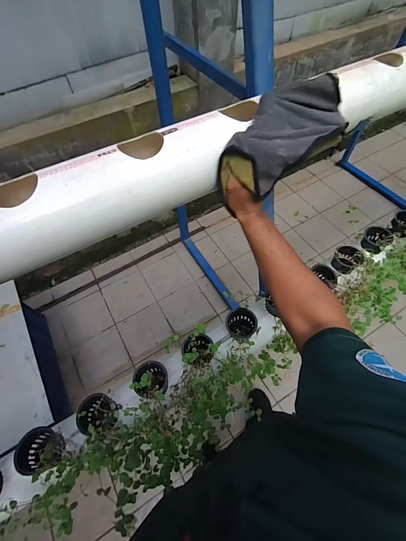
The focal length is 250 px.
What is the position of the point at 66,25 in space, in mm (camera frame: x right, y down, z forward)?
(-622, -1121, 1149)

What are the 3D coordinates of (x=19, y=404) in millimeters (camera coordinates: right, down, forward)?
(-804, 588, 1105)

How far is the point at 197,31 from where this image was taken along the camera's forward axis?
1246 millimetres

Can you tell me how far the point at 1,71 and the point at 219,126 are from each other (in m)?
1.425

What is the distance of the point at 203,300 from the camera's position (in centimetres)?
166.0

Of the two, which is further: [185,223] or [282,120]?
[185,223]

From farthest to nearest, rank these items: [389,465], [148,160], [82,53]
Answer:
1. [82,53]
2. [148,160]
3. [389,465]

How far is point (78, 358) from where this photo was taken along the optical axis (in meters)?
1.482

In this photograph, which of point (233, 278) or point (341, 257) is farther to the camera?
point (233, 278)

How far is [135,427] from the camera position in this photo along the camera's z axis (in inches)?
20.47

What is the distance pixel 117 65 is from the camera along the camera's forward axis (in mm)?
1344

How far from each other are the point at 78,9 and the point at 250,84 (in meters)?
1.126

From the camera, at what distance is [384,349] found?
140.6 centimetres

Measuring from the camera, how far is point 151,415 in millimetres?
538

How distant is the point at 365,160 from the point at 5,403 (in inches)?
115.55

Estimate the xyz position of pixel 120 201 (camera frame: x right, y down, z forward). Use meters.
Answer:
(-0.109, -0.091, 0.333)

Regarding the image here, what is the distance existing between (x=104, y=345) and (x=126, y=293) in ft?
1.152

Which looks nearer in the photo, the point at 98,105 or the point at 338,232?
the point at 98,105

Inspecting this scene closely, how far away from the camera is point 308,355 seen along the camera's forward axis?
320 millimetres

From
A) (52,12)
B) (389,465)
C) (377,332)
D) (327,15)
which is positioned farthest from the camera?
(327,15)

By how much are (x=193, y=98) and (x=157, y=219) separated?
2.796 feet

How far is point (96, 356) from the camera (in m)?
1.511

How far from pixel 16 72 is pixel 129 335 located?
57.44 inches
